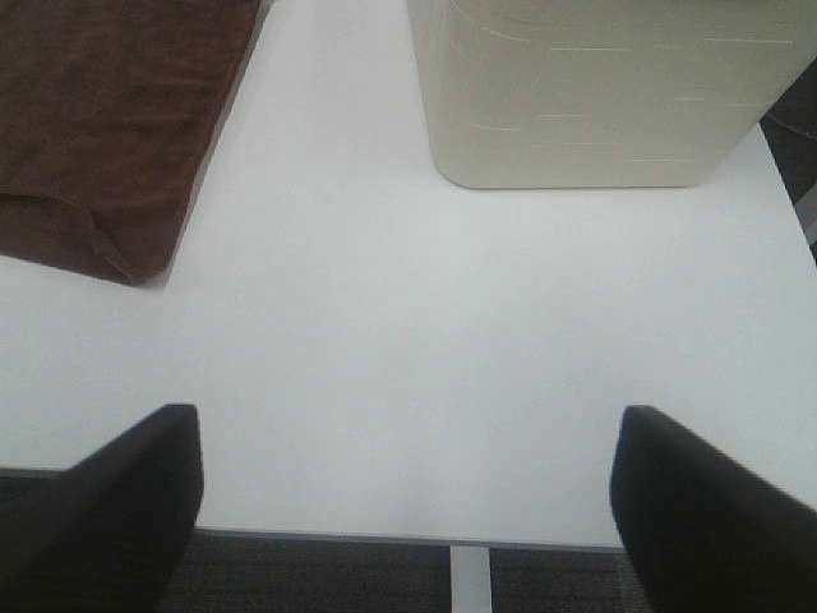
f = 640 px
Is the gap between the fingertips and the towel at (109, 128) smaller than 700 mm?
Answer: Yes.
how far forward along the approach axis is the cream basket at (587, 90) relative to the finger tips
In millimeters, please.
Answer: 292 mm.
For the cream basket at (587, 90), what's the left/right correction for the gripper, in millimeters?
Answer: 112 mm to the right.
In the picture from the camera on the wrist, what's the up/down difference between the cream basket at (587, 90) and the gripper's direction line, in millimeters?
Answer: 44 mm up.
